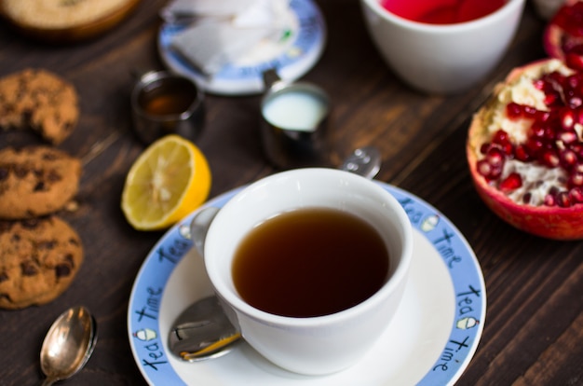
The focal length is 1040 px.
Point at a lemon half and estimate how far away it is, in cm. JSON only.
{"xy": [165, 184], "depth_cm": 53.9}
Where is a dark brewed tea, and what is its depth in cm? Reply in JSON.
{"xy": [310, 264], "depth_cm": 45.2}
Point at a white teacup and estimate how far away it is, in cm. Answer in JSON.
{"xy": [318, 330], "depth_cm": 40.7}
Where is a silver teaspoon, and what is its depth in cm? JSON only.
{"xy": [209, 314], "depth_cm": 46.5}
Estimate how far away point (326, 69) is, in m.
0.62
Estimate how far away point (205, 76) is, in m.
0.61
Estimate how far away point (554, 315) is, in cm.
47.7
